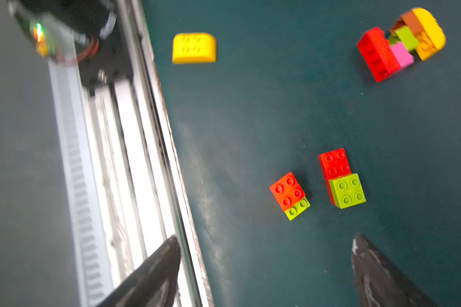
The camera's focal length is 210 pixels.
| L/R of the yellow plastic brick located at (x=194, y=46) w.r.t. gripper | left |
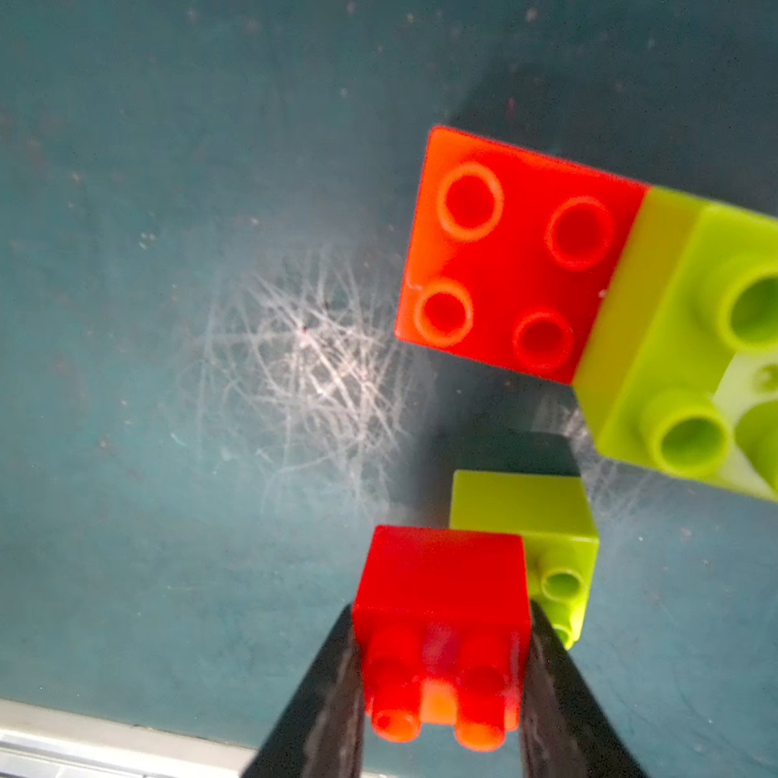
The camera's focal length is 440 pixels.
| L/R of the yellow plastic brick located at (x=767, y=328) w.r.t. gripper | right |
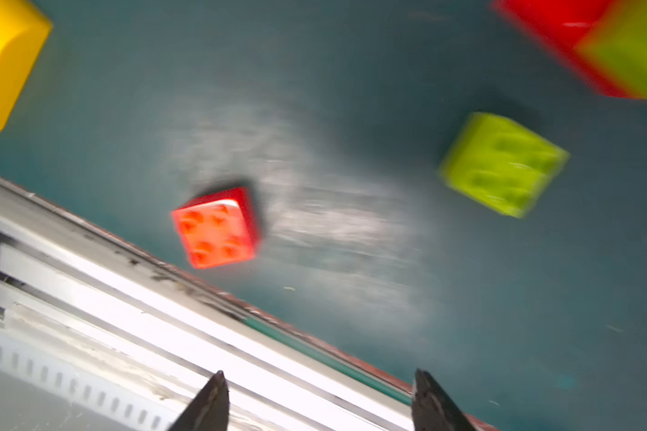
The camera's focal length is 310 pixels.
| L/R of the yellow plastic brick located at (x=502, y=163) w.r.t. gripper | right |
